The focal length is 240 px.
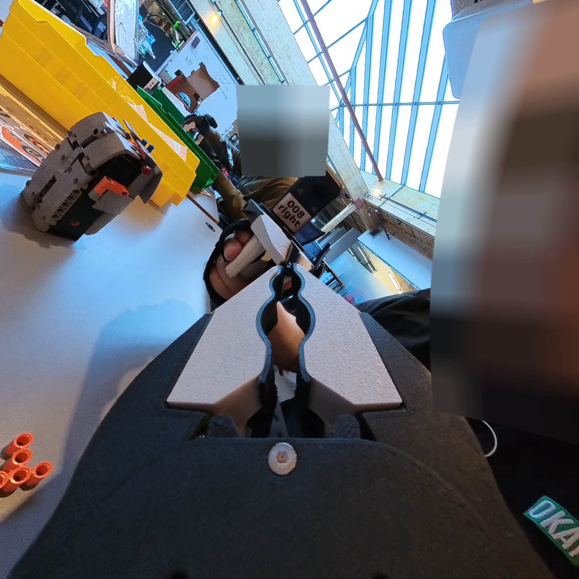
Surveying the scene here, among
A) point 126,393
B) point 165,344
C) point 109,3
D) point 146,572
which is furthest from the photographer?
point 109,3

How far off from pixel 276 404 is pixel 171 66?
13.098 ft

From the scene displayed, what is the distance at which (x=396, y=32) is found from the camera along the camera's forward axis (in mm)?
4394

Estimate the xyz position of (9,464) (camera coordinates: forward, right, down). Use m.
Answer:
(0.116, -0.133, 0.084)

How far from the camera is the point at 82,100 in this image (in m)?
0.373

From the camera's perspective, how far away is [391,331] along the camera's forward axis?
0.378 meters

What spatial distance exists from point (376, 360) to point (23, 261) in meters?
0.269

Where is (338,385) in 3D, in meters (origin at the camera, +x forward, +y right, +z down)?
(0.069, 0.014, 0.027)

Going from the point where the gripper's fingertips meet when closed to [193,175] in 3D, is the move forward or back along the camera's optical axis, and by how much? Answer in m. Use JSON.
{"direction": "forward", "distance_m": 0.308}

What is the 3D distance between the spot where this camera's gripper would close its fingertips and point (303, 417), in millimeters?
282

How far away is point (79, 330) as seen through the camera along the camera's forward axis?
0.193 m

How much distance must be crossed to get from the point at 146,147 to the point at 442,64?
5642mm

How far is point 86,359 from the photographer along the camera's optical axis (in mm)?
182

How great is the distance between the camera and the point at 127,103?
1.259 feet

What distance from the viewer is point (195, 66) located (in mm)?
2971

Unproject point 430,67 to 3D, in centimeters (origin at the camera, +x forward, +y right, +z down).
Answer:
(409.1, 237.9, -373.5)

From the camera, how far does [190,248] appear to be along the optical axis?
1.560ft

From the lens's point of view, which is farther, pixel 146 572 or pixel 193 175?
pixel 193 175

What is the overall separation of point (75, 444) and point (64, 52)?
50.3cm

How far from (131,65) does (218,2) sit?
593.2 cm

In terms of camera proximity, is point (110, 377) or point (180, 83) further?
point (180, 83)

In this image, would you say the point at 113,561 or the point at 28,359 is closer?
the point at 113,561

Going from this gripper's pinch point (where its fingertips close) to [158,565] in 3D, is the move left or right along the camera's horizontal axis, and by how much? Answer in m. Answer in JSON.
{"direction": "left", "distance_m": 0.020}

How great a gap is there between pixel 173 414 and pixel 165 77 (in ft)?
13.095

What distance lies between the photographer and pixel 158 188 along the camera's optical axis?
0.464m

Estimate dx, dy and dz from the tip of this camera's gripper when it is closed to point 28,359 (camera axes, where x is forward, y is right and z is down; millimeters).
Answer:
(1, -165, 59)

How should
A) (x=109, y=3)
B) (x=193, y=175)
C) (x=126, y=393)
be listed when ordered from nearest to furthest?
(x=126, y=393) < (x=193, y=175) < (x=109, y=3)
